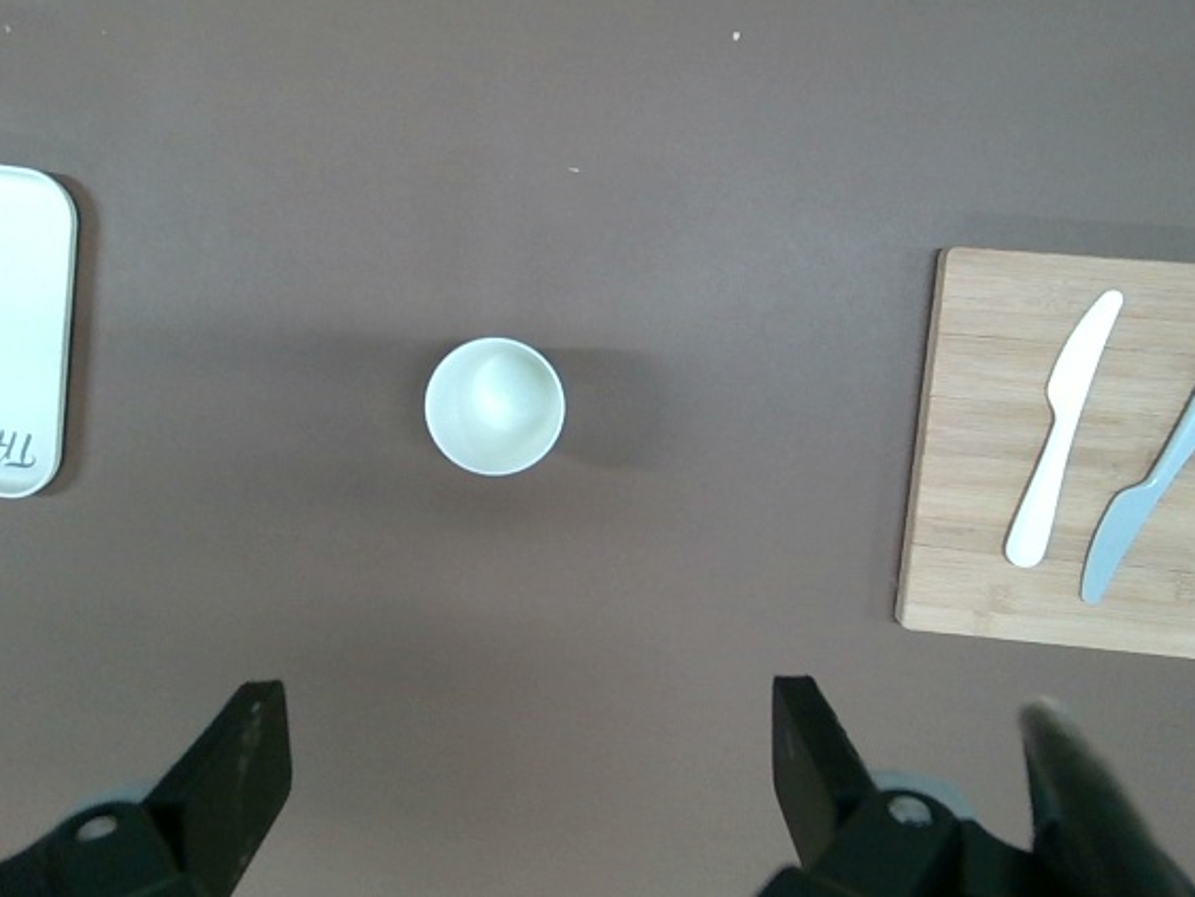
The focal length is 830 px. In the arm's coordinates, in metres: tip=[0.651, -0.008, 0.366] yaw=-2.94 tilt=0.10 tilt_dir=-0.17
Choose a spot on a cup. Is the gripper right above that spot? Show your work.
Cup: at (496, 396)
Spot straight below the gripper: (614, 435)
Offset right in the picture ≈ -0.076 m
Offset up in the picture ≈ 0.026 m
Picture right, in the arm's axes = (cos(yaw), sin(yaw)) = (cos(-2.94), sin(-2.94)) = (-0.980, -0.200)
Picture up, in the arm's axes = (-sin(yaw), cos(yaw)) = (0.200, -0.980)
Move = offset right * picture right + offset up * picture up = -0.076 * (-0.980, -0.200) + 0.026 * (0.200, -0.980) = (0.080, -0.010) m
Goal = tip + move = (0.651, -0.008) + (0.080, -0.010) = (0.731, -0.018) m
Length of the move = sqrt(0.080^2 + (-0.010)^2) = 0.081 m
Lined up (within 0.02 m)? 0.081 >= 0.02, so no
